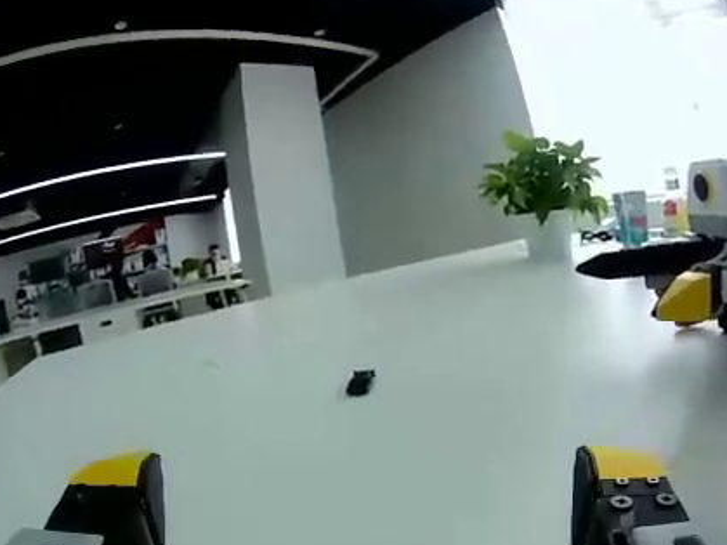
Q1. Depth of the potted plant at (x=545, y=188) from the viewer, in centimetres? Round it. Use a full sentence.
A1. The potted plant at (x=545, y=188) lies at roughly 85 centimetres from the camera.

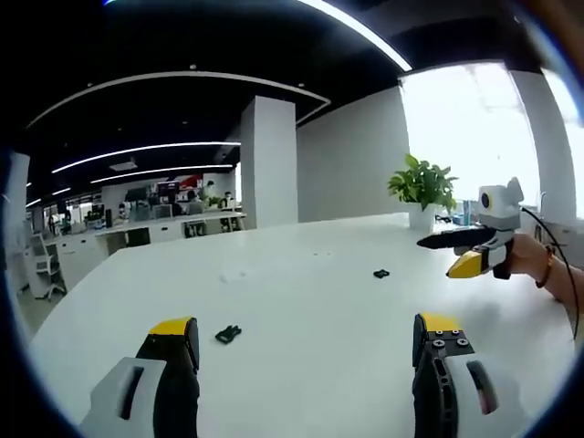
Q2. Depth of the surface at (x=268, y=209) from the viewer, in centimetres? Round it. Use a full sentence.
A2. The surface at (x=268, y=209) lies at roughly 265 centimetres from the camera.

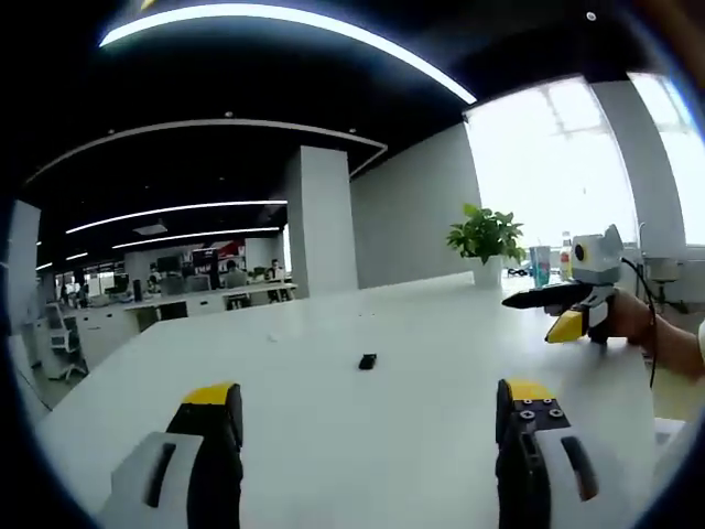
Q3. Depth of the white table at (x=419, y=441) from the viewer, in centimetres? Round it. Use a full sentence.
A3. The white table at (x=419, y=441) lies at roughly 15 centimetres from the camera.

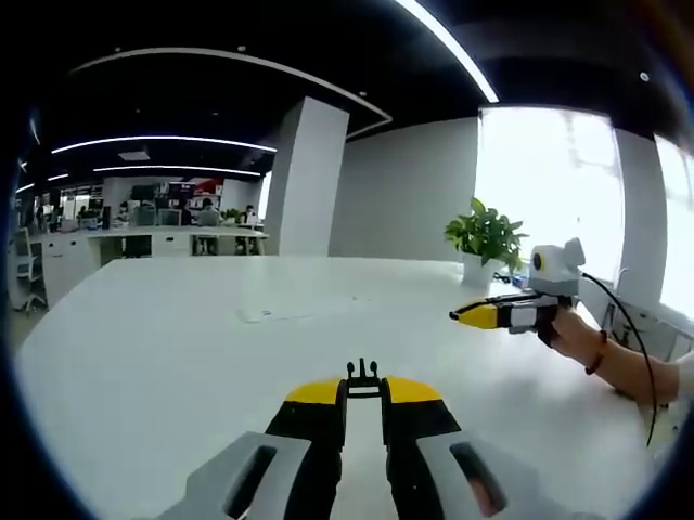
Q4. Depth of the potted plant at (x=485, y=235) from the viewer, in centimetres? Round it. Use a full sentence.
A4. The potted plant at (x=485, y=235) lies at roughly 76 centimetres from the camera.

